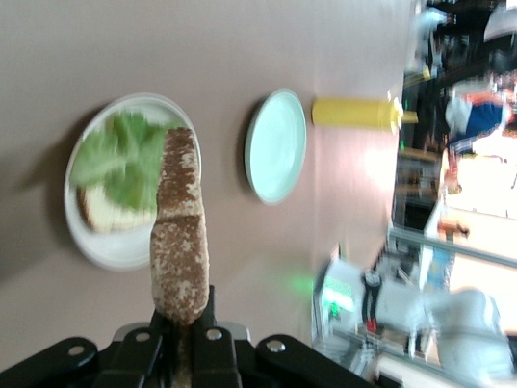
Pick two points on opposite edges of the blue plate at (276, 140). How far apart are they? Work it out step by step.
True size: about 20.9 cm
Opposite edges: (275, 92), (275, 203)
Size in the image = 203 - 92 = 111 px
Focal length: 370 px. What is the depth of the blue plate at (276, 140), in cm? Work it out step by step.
Distance = focal length * true size / size in the image = 370 * 20.9 / 111 = 69.7 cm
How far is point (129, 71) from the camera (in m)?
0.43
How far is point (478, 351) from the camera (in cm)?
85.1
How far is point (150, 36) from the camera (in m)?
0.45
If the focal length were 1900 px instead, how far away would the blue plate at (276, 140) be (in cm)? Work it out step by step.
Distance = focal length * true size / size in the image = 1900 * 20.9 / 111 = 357.7 cm
